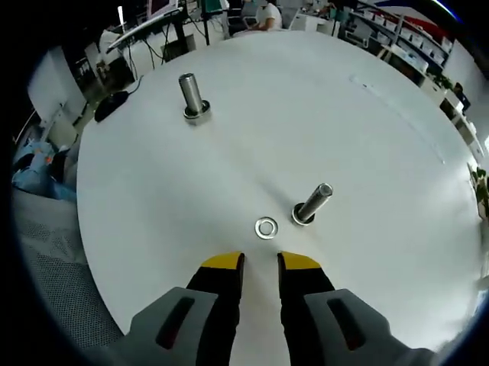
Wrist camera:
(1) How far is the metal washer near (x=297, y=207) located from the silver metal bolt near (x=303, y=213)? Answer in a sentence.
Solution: It comes to 0.6 inches.
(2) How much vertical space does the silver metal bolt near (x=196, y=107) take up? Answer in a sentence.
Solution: It stands 2.6 inches high.
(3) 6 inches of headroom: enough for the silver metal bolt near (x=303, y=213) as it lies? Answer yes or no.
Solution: Yes
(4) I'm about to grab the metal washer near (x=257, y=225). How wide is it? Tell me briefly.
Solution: roughly 0.8 inches
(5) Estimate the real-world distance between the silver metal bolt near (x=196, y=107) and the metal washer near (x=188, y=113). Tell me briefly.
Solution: Roughly 0.6 inches.
